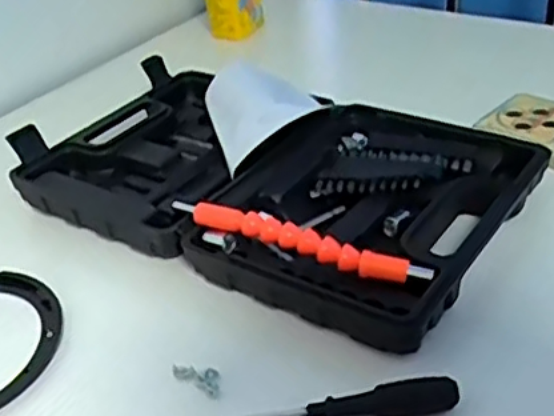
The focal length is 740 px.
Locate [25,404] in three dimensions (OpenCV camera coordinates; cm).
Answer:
(-13.8, 10.8, 40.5)

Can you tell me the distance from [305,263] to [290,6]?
720mm

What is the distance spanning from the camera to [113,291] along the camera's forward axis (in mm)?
484

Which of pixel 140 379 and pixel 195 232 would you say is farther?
pixel 195 232

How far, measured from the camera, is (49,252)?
1.715ft

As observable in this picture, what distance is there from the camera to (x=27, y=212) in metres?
0.571

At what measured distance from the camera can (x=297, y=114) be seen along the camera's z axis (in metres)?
0.545

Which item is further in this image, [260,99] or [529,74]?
[529,74]

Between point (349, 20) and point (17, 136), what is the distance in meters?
0.575

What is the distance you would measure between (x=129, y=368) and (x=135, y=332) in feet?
0.106

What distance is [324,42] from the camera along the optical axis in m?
1.118

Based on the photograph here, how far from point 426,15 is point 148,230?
54.0cm

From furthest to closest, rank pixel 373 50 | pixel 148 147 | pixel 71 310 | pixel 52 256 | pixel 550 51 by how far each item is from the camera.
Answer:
1. pixel 373 50
2. pixel 550 51
3. pixel 148 147
4. pixel 52 256
5. pixel 71 310

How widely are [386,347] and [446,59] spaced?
2.070ft

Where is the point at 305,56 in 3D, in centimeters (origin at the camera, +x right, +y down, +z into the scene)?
(4.5, -24.0, 117.9)

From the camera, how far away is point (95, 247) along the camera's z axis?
523 mm

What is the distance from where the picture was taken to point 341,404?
37.3cm

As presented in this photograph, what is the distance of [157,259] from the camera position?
50.7 centimetres

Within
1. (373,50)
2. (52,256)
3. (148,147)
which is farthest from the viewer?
(373,50)

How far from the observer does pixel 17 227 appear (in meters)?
0.560

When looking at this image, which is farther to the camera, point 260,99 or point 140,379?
point 260,99

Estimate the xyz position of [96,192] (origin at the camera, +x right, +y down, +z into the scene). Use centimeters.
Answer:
(-12.9, -1.1, 52.8)

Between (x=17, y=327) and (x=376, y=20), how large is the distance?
2.203 feet
